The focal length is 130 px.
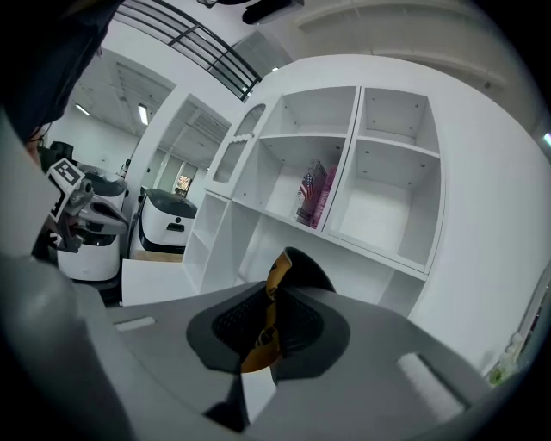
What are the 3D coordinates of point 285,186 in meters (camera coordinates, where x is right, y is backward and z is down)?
(0.056, -0.707, -0.179)

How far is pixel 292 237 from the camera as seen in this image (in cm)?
67.0

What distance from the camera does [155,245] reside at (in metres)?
0.878

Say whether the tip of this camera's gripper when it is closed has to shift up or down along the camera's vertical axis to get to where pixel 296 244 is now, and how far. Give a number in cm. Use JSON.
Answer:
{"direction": "down", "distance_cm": 7.7}

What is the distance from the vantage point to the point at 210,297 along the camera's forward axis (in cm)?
6.8

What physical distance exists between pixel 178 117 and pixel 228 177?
8.877 feet

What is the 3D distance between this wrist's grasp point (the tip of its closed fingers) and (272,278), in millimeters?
15

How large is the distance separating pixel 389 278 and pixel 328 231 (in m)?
0.374

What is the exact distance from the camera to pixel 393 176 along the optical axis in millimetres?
372

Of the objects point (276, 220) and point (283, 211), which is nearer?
point (283, 211)

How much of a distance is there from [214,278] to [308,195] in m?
0.605

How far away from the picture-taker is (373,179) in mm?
465

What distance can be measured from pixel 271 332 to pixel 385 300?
19.70 inches

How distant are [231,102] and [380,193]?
2.245 metres

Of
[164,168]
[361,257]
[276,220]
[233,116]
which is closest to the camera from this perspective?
[361,257]

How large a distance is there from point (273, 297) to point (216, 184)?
25.75 inches

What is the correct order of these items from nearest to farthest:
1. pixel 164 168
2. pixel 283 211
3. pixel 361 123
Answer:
1. pixel 361 123
2. pixel 283 211
3. pixel 164 168

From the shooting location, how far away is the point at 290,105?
1.936 feet

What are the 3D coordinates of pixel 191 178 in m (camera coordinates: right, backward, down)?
(-4.093, -5.563, -1.958)

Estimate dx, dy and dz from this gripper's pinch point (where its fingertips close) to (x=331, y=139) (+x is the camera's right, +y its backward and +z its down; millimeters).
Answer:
(194, -271, -317)

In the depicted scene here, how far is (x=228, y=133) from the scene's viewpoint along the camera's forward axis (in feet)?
2.328

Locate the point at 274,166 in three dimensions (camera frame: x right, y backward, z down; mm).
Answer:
(-6, -686, -287)

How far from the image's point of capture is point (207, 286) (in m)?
0.580

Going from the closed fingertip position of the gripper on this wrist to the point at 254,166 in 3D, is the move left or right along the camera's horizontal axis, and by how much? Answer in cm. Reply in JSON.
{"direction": "left", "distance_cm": 9.2}

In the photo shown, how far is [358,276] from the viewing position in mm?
454

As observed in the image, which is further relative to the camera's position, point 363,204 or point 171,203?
point 171,203

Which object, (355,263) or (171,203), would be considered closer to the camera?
(355,263)
